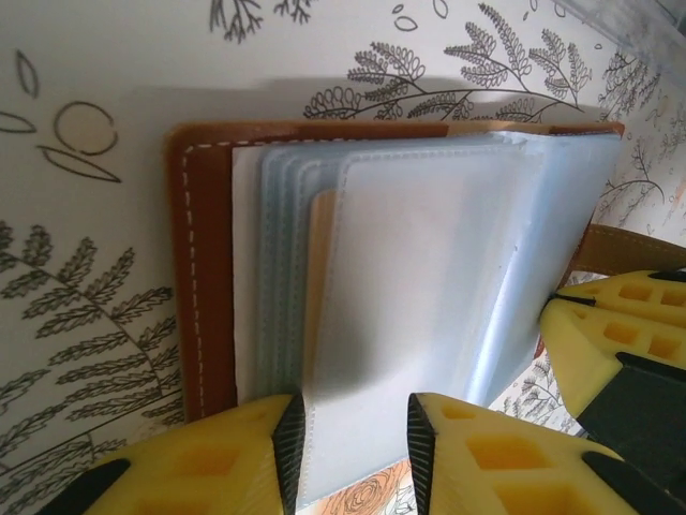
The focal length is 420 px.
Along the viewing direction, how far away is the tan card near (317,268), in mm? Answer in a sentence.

The z-distance from the camera to the tan card near (317,268) is 76 millimetres.

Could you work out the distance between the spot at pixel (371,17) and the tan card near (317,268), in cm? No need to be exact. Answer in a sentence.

The tan card near (317,268) lies at a distance from the spot at pixel (371,17) of about 5 centimetres.

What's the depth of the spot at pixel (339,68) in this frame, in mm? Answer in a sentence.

The spot at pixel (339,68) lies at roughly 78 millimetres from the camera.

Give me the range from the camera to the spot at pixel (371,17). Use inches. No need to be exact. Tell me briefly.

The depth of the spot at pixel (371,17) is 3 inches.

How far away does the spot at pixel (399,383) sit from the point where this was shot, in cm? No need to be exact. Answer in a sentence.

The camera is separated from the spot at pixel (399,383) by 11 centimetres.

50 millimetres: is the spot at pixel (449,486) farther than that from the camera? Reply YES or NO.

YES

